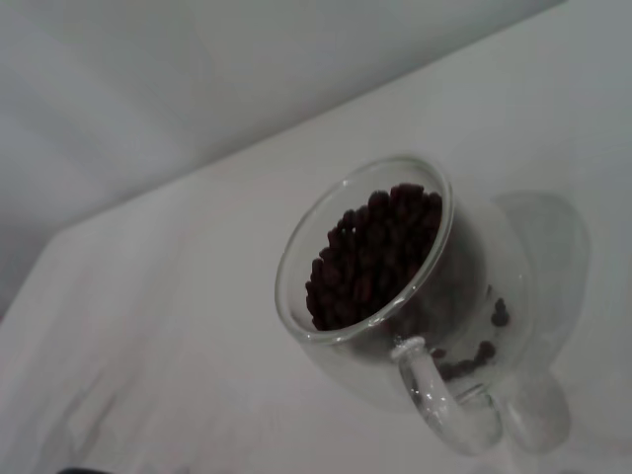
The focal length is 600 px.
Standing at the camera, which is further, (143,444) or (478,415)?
(143,444)

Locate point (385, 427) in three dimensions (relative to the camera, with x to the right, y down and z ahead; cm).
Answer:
(2.9, 8.8, 27.9)

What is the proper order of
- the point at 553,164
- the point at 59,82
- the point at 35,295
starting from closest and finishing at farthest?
the point at 553,164 → the point at 59,82 → the point at 35,295

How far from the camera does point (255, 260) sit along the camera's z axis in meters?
0.448

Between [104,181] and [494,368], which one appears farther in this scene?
[104,181]

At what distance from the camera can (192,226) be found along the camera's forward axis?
22.20 inches

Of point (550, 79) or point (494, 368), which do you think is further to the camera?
point (550, 79)

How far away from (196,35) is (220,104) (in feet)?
0.253

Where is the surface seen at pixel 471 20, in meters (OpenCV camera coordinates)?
(0.104, -0.153, 0.421)

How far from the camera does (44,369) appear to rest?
24.05 inches

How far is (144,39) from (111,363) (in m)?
0.276

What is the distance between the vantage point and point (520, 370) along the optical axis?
248mm

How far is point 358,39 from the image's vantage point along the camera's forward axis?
460 millimetres

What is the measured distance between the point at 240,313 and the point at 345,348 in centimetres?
21.2

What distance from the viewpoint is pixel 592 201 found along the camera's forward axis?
272 millimetres

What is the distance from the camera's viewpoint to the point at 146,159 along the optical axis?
653mm

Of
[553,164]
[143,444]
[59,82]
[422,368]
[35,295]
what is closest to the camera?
[422,368]

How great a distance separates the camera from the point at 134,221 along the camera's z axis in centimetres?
68.0

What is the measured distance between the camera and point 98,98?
583mm

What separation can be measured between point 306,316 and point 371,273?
0.107ft

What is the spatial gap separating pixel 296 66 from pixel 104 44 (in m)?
0.170

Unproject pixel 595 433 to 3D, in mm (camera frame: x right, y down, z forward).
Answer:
(97, 69, 215)

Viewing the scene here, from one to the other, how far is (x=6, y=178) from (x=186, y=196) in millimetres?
288
